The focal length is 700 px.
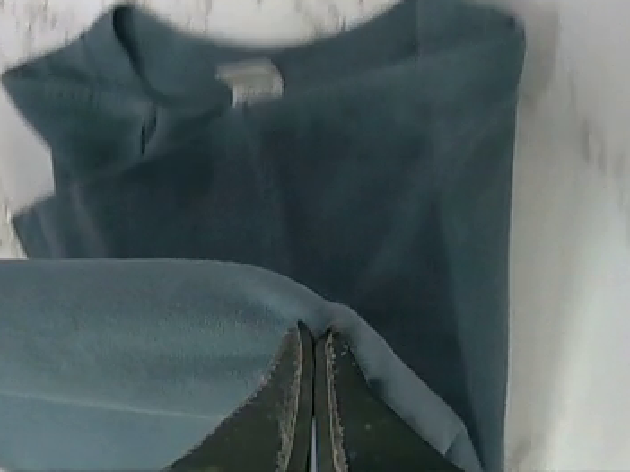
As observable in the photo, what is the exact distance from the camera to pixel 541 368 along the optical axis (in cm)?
26.1

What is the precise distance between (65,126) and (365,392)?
0.925 ft

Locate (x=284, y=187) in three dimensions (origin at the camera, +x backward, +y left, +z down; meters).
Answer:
(-0.295, 0.013, -0.020)

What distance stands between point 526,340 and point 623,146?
79 millimetres

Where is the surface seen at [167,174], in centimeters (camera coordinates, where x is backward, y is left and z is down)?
(-32.5, 6.8, -2.8)

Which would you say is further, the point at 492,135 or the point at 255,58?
the point at 255,58

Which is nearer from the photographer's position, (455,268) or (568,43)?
(568,43)

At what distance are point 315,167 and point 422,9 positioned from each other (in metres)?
0.073

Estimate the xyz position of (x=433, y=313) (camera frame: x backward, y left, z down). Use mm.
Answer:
(-268, -46, 30)

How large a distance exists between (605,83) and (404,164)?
0.245 feet

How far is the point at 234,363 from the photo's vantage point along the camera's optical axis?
16.0cm

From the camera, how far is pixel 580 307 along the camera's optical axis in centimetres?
25.0

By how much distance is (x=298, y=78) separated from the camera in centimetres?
28.7

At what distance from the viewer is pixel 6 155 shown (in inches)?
15.37

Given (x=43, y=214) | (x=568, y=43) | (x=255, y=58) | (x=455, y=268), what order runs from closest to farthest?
1. (x=568, y=43)
2. (x=455, y=268)
3. (x=255, y=58)
4. (x=43, y=214)

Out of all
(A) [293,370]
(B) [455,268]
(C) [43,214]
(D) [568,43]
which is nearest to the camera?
(A) [293,370]

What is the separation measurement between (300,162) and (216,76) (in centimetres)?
5.7

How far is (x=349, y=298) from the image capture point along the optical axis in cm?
28.6

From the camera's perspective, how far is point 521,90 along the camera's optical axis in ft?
0.809

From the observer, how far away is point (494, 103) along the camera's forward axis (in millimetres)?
245

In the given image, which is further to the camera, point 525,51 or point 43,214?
point 43,214

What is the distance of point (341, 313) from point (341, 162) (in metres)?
0.138

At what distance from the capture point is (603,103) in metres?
0.234
